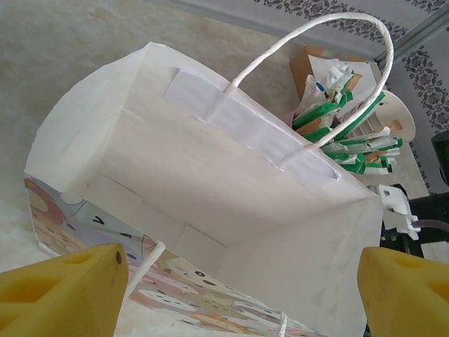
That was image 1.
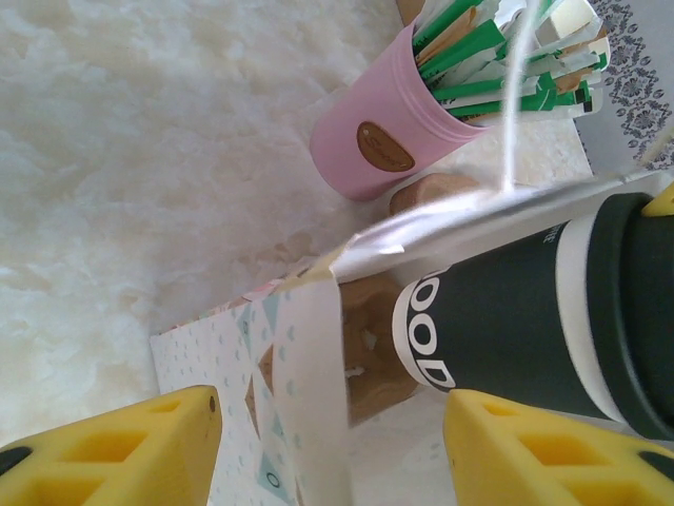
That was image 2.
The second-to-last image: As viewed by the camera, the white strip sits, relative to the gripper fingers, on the left.
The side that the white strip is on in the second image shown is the right.
